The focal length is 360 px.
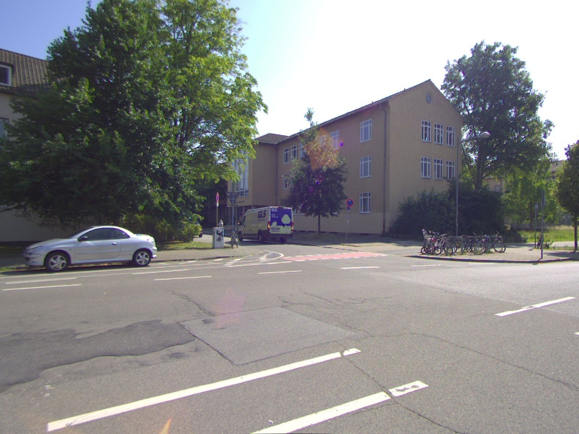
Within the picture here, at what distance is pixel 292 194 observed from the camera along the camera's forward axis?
1248 inches

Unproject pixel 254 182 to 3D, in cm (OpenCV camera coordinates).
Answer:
(-509, -474, 5158)

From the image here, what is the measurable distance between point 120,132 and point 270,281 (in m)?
10.5

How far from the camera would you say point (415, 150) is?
117 ft

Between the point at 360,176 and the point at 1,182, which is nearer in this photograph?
the point at 1,182

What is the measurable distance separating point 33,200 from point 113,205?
312cm

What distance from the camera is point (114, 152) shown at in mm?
14914

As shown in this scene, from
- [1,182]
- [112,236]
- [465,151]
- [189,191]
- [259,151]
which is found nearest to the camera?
[112,236]

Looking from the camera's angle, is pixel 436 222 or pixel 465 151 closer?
pixel 436 222

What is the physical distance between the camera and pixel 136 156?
15253mm

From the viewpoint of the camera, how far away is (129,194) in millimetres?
15494

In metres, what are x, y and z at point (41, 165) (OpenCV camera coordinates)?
(-10.21, -2.02, 14.73)

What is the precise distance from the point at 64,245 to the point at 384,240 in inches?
800

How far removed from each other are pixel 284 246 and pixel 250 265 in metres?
8.56

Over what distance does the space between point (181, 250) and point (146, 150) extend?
450cm

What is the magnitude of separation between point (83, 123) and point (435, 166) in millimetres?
32860

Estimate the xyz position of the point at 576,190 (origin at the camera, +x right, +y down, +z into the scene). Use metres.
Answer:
(17.30, -1.56, 21.36)

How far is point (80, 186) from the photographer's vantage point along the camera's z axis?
14.1 m

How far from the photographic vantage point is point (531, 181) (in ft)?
181

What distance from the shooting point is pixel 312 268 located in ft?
36.0

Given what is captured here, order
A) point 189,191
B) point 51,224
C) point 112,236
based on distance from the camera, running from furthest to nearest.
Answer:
1. point 51,224
2. point 189,191
3. point 112,236

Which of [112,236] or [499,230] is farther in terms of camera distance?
[499,230]

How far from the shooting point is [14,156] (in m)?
14.1
